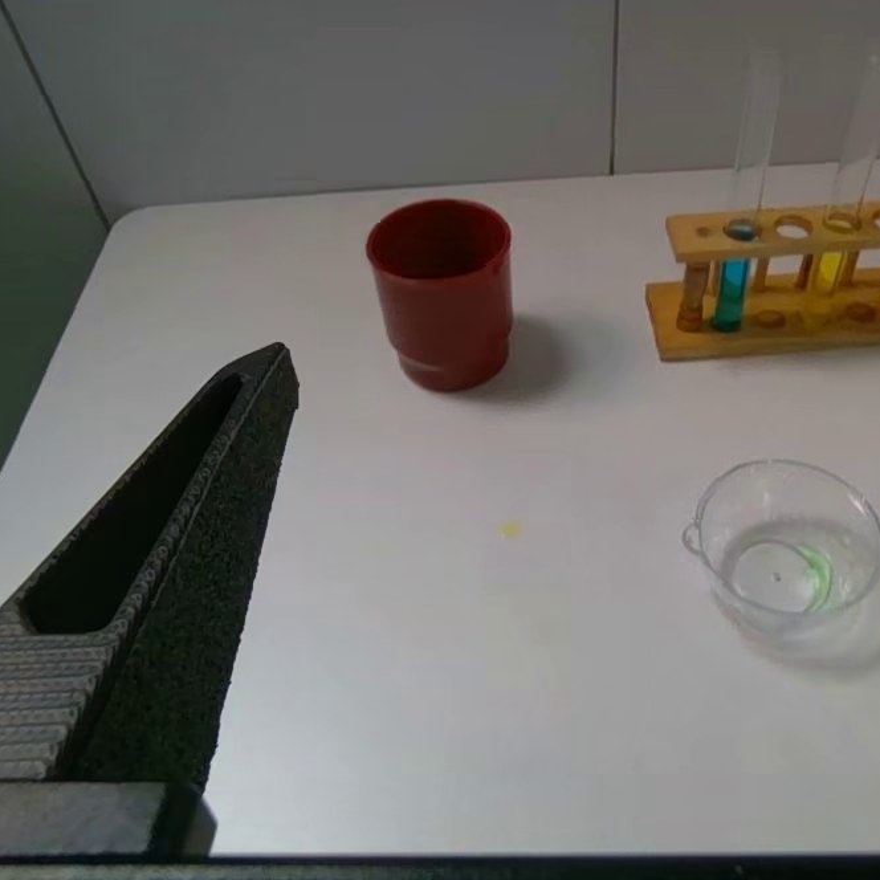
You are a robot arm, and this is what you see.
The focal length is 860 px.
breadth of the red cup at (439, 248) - 7.2 centimetres.
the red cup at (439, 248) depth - 52.8 centimetres.
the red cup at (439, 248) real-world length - 11.4 centimetres.
